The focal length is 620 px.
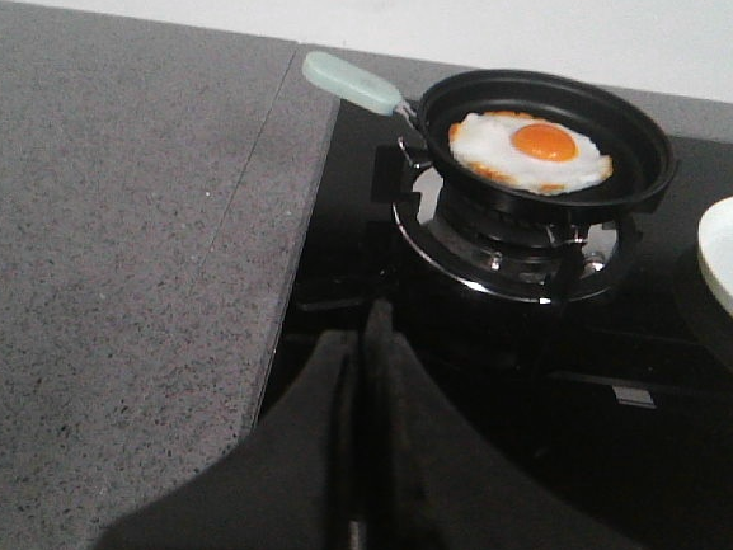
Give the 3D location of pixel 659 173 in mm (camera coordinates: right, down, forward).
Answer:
(180, -62, 381)

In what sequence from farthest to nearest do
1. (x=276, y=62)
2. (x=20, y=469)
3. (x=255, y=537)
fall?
(x=276, y=62) → (x=20, y=469) → (x=255, y=537)

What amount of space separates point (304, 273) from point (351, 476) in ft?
1.04

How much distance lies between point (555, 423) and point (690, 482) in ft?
0.23

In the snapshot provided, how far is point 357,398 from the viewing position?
0.329 feet

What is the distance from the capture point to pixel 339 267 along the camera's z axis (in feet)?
1.35

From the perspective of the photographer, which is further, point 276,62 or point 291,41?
point 291,41

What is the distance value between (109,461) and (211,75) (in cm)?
40.0

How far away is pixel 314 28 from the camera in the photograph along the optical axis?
657mm

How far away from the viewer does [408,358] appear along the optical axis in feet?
0.34

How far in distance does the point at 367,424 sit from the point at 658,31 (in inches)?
26.09

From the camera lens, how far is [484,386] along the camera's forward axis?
35.3 cm

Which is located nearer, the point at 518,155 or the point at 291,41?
the point at 518,155

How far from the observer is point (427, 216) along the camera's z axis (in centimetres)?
43.9

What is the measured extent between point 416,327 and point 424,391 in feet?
0.95

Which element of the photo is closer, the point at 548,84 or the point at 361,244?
the point at 361,244

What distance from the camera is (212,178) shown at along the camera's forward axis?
1.543ft

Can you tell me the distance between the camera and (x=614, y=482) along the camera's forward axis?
319 mm

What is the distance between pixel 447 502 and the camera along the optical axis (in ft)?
0.21

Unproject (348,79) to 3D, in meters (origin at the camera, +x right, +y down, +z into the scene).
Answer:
(-0.011, -0.120, 0.377)

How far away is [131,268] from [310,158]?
0.577ft

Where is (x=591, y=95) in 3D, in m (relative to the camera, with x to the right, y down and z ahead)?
(0.164, -0.130, 0.448)

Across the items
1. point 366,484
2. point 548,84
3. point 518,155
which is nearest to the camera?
point 366,484
